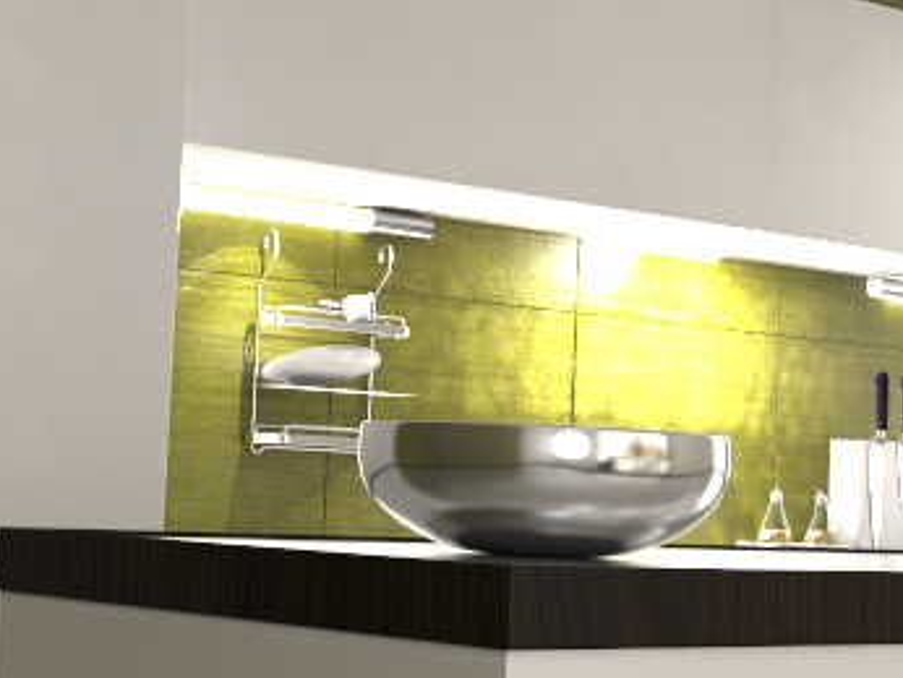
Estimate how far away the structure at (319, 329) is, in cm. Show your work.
Edges: (276, 230), (276, 451)
Physical size ≈ 34.4 cm
Size in pixels = 451 − 230 = 221 px
Focal length ≈ 2310 px
Distance from the camera = focal length × physical size ÷ size in pixels = 2310 × 34.4 ÷ 221 = 359.6 cm
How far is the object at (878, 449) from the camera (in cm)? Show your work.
Edges: (876, 376), (878, 546)
Physical size ≈ 31.4 cm
Size in pixels = √((878 − 876)² + (546 − 376)²) = 170 px
Distance from the camera = focal length × physical size ÷ size in pixels = 2310 × 31.4 ÷ 170 = 426.7 cm
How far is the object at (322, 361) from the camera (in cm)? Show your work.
Edges: (264, 363), (380, 363)
Physical size ≈ 17.6 cm
Size in pixels = 380 − 264 = 116 px
Distance from the camera = focal length × physical size ÷ size in pixels = 2310 × 17.6 ÷ 116 = 350.5 cm
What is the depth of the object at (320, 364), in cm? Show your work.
Edges: (259, 373), (380, 360)
Physical size ≈ 18.6 cm
Size in pixels = √((380 − 259)² + (373 − 360)²) = 122 px
Distance from the camera = focal length × physical size ÷ size in pixels = 2310 × 18.6 ÷ 122 = 352.2 cm
